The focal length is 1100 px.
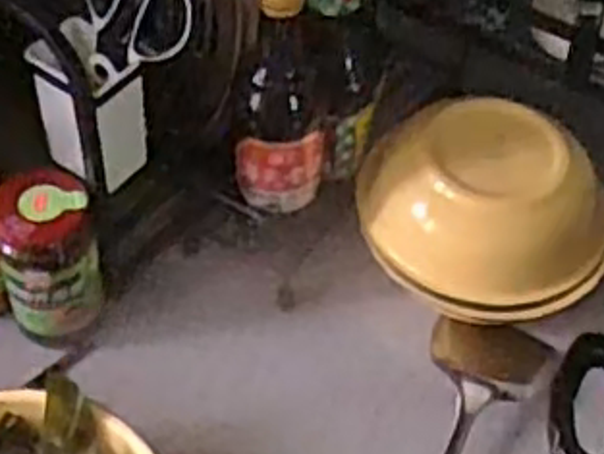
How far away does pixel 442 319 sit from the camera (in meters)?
0.82

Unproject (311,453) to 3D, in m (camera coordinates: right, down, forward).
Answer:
(0.007, 0.157, 0.767)

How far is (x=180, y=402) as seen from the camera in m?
0.79

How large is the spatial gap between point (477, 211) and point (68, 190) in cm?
28.8

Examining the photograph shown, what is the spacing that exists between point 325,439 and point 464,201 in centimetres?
19.6

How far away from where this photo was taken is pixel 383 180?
81.2 cm

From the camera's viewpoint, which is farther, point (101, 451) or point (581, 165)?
point (581, 165)

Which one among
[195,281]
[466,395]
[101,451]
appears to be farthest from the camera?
[195,281]

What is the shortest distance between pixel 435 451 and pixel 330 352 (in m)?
0.11

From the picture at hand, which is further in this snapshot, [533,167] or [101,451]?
[533,167]

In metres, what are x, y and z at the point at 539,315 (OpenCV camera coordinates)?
(0.176, 0.066, 0.810)

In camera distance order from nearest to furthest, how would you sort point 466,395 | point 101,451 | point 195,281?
point 101,451 → point 466,395 → point 195,281

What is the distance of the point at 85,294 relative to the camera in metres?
0.77

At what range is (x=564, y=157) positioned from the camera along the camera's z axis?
0.79m

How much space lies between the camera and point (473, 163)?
2.584 ft

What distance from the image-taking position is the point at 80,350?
81.3 centimetres

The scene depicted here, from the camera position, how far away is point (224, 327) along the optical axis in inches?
32.51

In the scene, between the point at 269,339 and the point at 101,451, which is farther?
the point at 269,339

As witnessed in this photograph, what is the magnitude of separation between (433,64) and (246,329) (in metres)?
0.27

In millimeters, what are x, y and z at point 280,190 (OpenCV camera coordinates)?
(-15, -26, 765)

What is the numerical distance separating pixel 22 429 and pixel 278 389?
18.5 centimetres

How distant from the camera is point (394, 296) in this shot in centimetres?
83.5

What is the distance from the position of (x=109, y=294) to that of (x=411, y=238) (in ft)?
0.75
